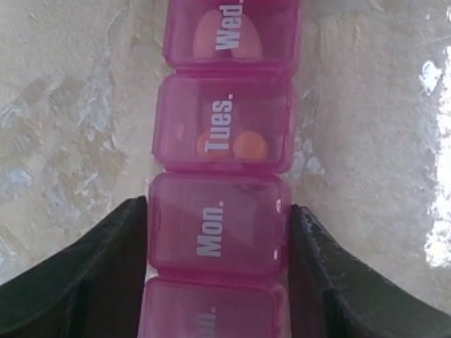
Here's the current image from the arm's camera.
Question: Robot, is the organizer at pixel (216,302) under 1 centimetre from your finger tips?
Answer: No.

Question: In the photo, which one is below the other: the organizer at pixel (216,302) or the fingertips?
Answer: The organizer at pixel (216,302).

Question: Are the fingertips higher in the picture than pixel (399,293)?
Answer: Yes.

